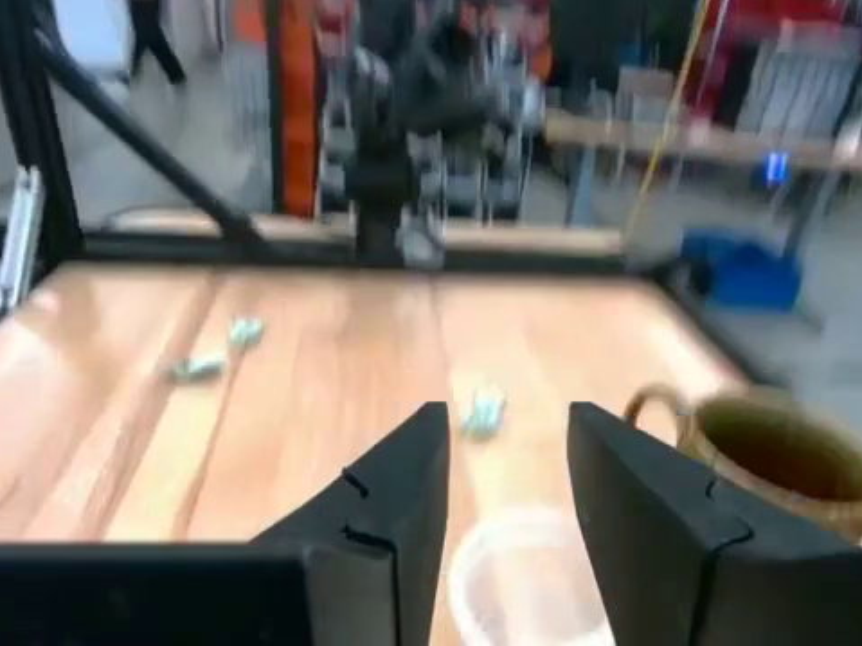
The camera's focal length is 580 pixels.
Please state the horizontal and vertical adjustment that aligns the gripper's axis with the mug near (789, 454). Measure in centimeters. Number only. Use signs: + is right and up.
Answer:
18.9, -13.6
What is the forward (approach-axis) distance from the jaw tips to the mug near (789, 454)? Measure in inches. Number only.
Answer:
7.8
